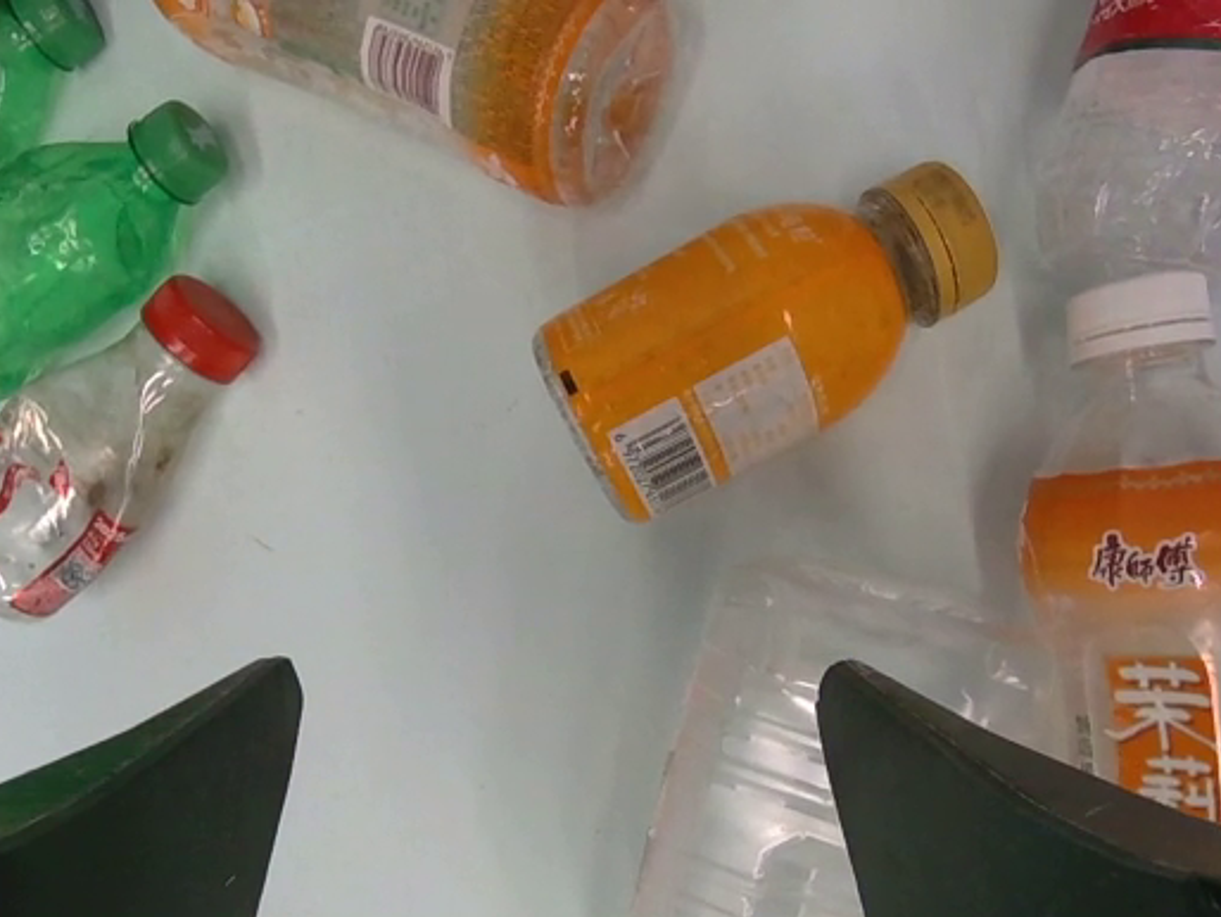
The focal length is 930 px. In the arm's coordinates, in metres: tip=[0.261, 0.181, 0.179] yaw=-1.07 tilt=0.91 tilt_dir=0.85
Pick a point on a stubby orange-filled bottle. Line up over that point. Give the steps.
Stubby orange-filled bottle: pixel (756, 333)
Where the gripper would land: (707, 627)
Gap right in the image ≈ 0.011 m
Gap up in the image ≈ 0.073 m
Image right, in the arm's axes = (cos(yaw), sin(yaw)) = (cos(-1.07), sin(-1.07)) = (0.480, -0.877)
Image up, in the arm's axes = (-sin(yaw), cos(yaw)) = (0.877, 0.480)
Move = gap right × image right + gap up × image up = 0.011 × (0.480, -0.877) + 0.073 × (0.877, 0.480) = (0.069, 0.025) m
Target = tip + move = (0.261, 0.181) + (0.069, 0.025) = (0.330, 0.206) m
Distance to move = √(0.069² + 0.025²) = 0.073 m
Lined up before the move (within 0.02 m)? 0.073 ≥ 0.02, so no
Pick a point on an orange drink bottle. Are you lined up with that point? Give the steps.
Orange drink bottle: pixel (545, 89)
Where the gripper would land: (707, 627)
Gap right in the image ≈ -0.044 m
Gap up in the image ≈ 0.141 m
Image right, in the arm's axes = (cos(yaw), sin(yaw)) = (cos(-1.07), sin(-1.07)) = (0.480, -0.877)
Image up, in the arm's axes = (-sin(yaw), cos(yaw)) = (0.877, 0.480)
Move = gap right × image right + gap up × image up = -0.044 × (0.480, -0.877) + 0.141 × (0.877, 0.480) = (0.103, 0.106) m
Target = tip + move = (0.261, 0.181) + (0.103, 0.106) = (0.364, 0.287) m
Distance to move = √(0.103² + 0.106²) = 0.148 m
Lined up (within 0.02 m)? 0.148 ≥ 0.02, so no
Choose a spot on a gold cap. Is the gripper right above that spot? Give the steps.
Gold cap: pixel (937, 200)
Where the gripper would land: (707, 627)
Gap right in the image ≈ 0.052 m
Gap up in the image ≈ 0.107 m
Image right, in the arm's axes = (cos(yaw), sin(yaw)) = (cos(-1.07), sin(-1.07)) = (0.480, -0.877)
Image up, in the arm's axes = (-sin(yaw), cos(yaw)) = (0.877, 0.480)
Move = gap right × image right + gap up × image up = 0.052 × (0.480, -0.877) + 0.107 × (0.877, 0.480) = (0.119, 0.006) m
Target = tip + move = (0.261, 0.181) + (0.119, 0.006) = (0.380, 0.187) m
Distance to move = √(0.119² + 0.006²) = 0.119 m
Lined up (within 0.02 m)? 0.119 ≥ 0.02, so no
